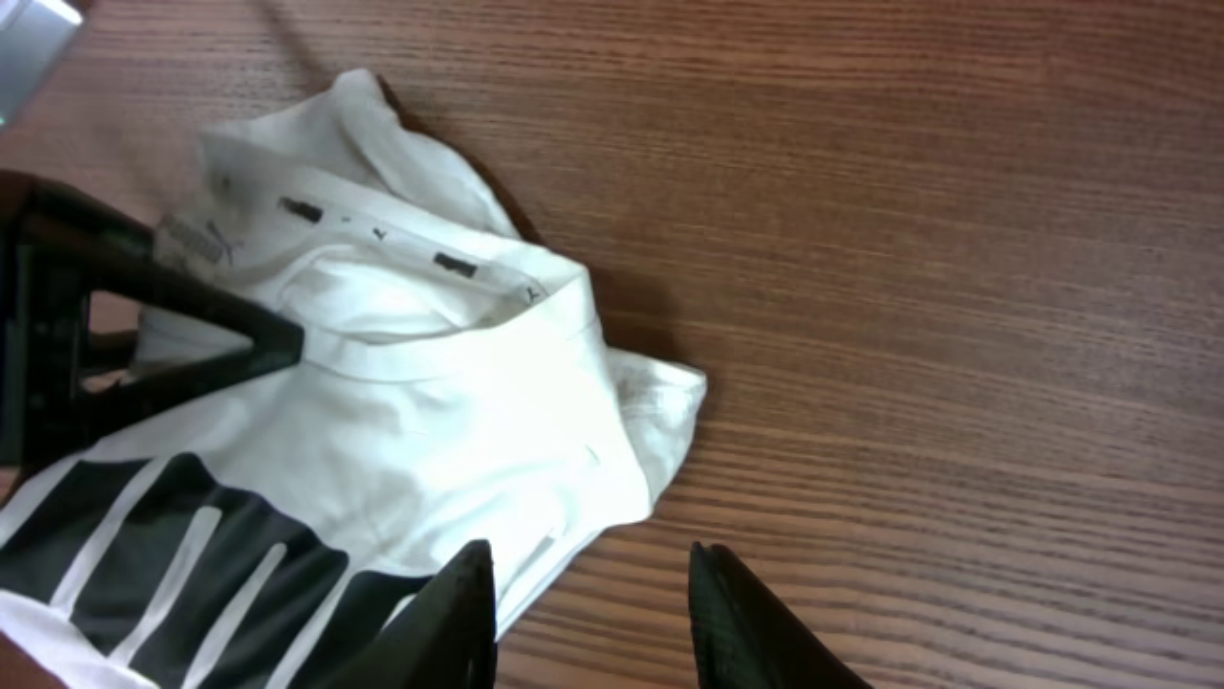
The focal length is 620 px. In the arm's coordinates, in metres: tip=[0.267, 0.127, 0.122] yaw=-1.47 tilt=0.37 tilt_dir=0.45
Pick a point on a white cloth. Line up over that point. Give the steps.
White cloth: pixel (461, 423)
Spot straight below the gripper: (651, 420)
Offset right in the picture ≈ -0.065 m
Offset up in the picture ≈ -0.003 m
Picture right, in the arm's axes = (cos(yaw), sin(yaw)) = (cos(-1.47), sin(-1.47)) = (0.101, -0.995)
Picture up, in the arm's axes = (-sin(yaw), cos(yaw)) = (0.995, 0.101)
Move = offset right × picture right + offset up × picture up = -0.065 × (0.101, -0.995) + (-0.003) × (0.995, 0.101) = (-0.010, 0.064) m
New position = tip + move = (0.267, 0.127) + (-0.010, 0.064) = (0.257, 0.191) m
Length of the move = √((-0.010)² + 0.064²) = 0.065 m
Lined up before the move (within 0.02 m)? 0.065 ≥ 0.02, so no
